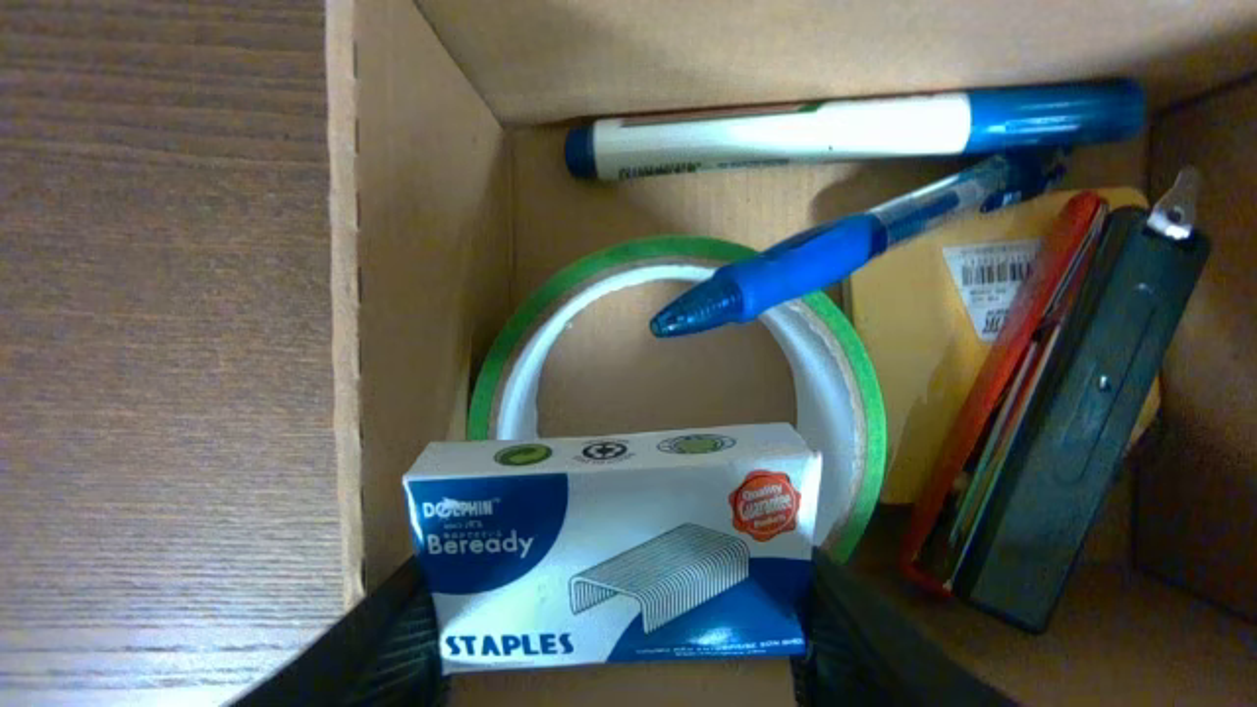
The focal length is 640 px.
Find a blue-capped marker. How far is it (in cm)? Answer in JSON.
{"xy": [975, 120], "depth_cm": 15.1}
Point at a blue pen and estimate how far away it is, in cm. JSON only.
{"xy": [814, 258], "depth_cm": 12.3}
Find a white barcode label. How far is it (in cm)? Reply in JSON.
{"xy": [988, 266], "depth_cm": 16.3}
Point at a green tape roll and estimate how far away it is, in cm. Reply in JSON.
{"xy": [839, 399], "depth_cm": 14.1}
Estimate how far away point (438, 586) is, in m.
0.083
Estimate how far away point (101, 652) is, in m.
0.197
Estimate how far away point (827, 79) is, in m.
0.148
